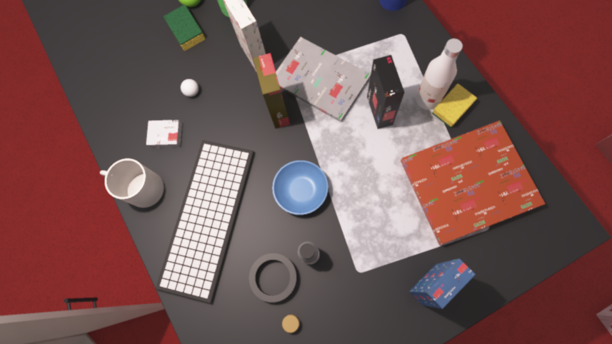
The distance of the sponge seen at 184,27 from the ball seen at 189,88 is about 175 millimetres.
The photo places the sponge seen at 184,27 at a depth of 1088 millimetres.
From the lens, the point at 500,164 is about 950 millimetres away.
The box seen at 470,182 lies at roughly 943 millimetres from the camera.
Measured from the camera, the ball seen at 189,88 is 1036 millimetres away.
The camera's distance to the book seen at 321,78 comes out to 1048 millimetres.
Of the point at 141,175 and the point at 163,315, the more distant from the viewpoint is the point at 163,315.
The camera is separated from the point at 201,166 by 1008 millimetres.
